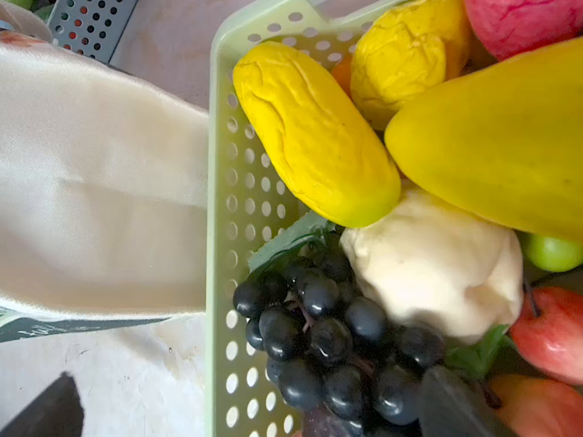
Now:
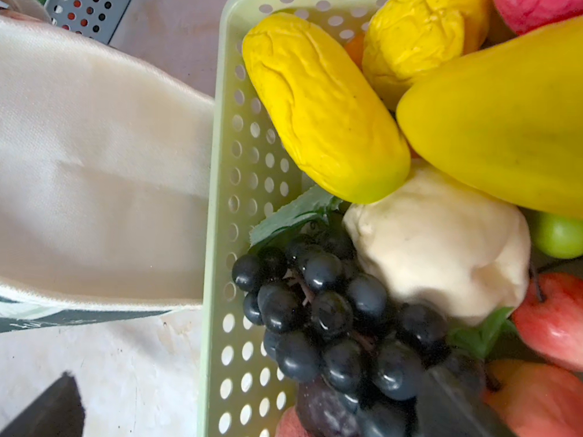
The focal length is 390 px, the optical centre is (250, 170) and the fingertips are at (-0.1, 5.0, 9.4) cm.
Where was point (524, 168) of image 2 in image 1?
[508, 192]
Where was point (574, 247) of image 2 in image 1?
[566, 261]
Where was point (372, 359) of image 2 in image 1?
[373, 385]
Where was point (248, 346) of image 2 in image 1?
[253, 372]
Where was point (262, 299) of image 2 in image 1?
[263, 325]
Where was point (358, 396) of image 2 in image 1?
[361, 422]
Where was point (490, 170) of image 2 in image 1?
[477, 192]
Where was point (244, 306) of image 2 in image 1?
[246, 332]
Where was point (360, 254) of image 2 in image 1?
[357, 276]
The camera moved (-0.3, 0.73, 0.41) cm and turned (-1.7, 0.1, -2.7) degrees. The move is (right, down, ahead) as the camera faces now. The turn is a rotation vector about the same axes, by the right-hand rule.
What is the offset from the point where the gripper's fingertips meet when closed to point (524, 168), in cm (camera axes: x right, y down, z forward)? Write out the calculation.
Same point in image 1: (508, 192)
Lens distortion: small
With the camera's turn undone = (508, 192) rotated by (1.7, -0.1, 2.7) degrees = (506, 192)
Disparity in y = 192 - 168 = 24 px
Pixels from centre = 192 - 170 = 22 px
Depth = (focal length * move down - pixels from centre * move ahead) / disparity = (390 * 0.73 - 22 * 0.41) / 24 = (284.7 - 9.02) / 24 = 275.68 / 24 = 11.5 cm
Right of the camera = (x - centre x) * depth / focal length = (524 - 250) * 11.5 / 390 = 8.1 cm
Down from the camera = (y - centre y) * depth / focal length = (168 - 170) * 11.5 / 390 = -0.1 cm
From the fingertips = (right, down, depth) - fingertips = (8.1, -0.1, 11.5) - (-0.1, 5.0, 9.4) = (8.2, -5.1, 2.1) cm
Would the fingertips close on that exact spot? no
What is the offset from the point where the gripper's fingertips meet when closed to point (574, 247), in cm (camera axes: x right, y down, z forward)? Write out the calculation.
Same point in image 1: (566, 261)
Lens distortion: small
With the camera's turn undone = (566, 261) rotated by (1.7, -0.1, 2.7) degrees = (558, 263)
Disparity in x = 558 - 574 = -16 px
Pixels from centre = 558 - 250 = 308 px
Depth = (focal length * move right - pixels from centre * move ahead) / disparity = (390 * (-0.3) - 308 * 0.41) / (-16) = (-117 - 126.28) / (-16) = -243.28 / (-16) = 15.2 cm
Right of the camera = (x - centre x) * depth / focal length = (574 - 250) * 15.2 / 390 = 12.6 cm
Down from the camera = (y - centre y) * depth / focal length = (247 - 170) * 15.2 / 390 = 3.0 cm
From the fingertips = (right, down, depth) - fingertips = (12.6, 3.0, 15.2) - (-0.1, 5.0, 9.4) = (12.7, -2.0, 5.8) cm
Would the fingertips close on that exact spot? no
